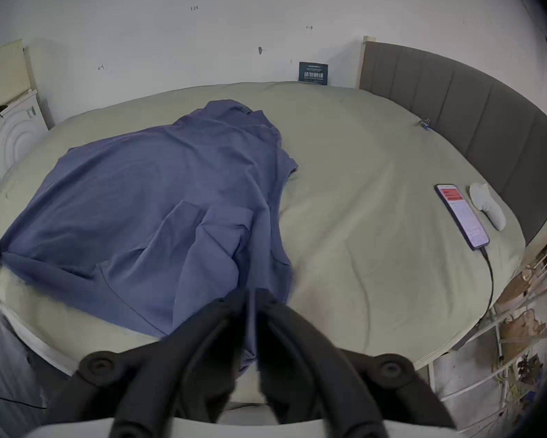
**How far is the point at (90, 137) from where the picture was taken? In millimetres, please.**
435 millimetres

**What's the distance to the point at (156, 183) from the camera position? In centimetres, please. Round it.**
27 centimetres

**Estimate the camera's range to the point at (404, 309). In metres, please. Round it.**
0.18 metres

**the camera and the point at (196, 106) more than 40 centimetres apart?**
Yes

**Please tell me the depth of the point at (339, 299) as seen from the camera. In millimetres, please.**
193 millimetres

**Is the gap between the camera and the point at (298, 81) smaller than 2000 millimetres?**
Yes

